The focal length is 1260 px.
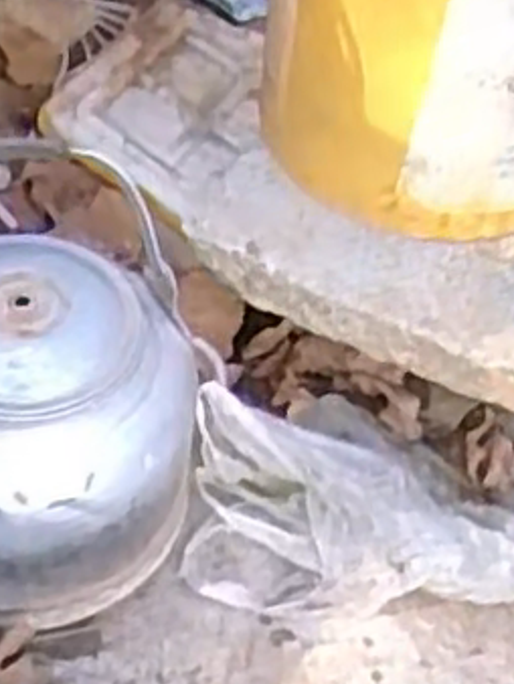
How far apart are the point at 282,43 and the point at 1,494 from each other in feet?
1.383

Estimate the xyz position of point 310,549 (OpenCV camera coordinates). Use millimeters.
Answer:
(36, 140, 864)

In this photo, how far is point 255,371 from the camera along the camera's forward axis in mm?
1044

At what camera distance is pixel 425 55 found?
2.680 feet

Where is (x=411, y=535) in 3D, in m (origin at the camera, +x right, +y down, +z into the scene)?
(0.105, 0.130, 0.863)

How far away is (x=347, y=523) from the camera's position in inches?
33.56

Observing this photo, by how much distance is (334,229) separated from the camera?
0.949 metres

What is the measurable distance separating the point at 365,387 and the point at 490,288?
0.165 m

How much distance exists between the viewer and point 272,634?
0.846 metres

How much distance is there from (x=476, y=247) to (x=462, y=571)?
24.0 cm

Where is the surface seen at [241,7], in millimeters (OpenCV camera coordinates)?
(-17, -367, 1354)

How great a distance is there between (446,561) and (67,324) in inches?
12.60

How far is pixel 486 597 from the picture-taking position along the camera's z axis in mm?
895

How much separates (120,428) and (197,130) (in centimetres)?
50.3

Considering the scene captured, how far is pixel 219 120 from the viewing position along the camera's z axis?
1.178 m

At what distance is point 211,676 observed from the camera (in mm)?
822

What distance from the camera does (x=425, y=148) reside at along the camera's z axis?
867mm
